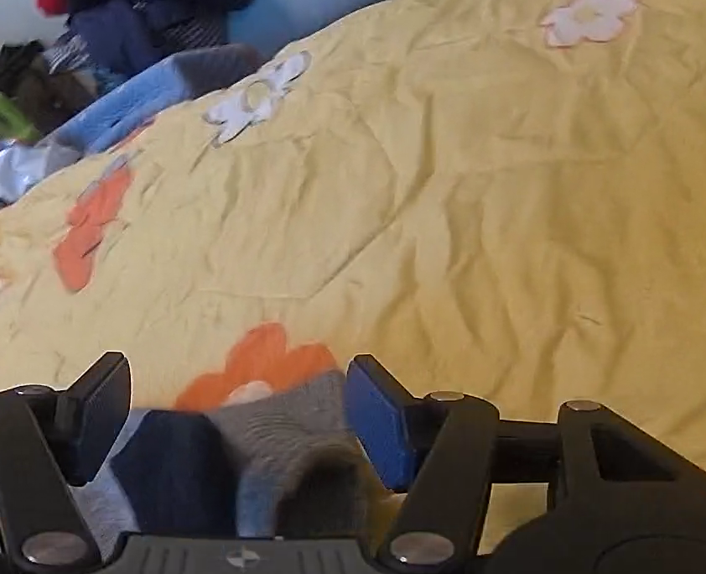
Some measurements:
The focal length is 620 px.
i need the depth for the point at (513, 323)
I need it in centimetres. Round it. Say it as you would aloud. twenty-three centimetres
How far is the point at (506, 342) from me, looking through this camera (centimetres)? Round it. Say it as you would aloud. twenty-three centimetres
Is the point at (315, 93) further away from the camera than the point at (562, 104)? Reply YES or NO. YES
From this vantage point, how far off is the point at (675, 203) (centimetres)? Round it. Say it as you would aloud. twenty-two centimetres
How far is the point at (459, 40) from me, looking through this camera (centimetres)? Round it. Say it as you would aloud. thirty-eight centimetres
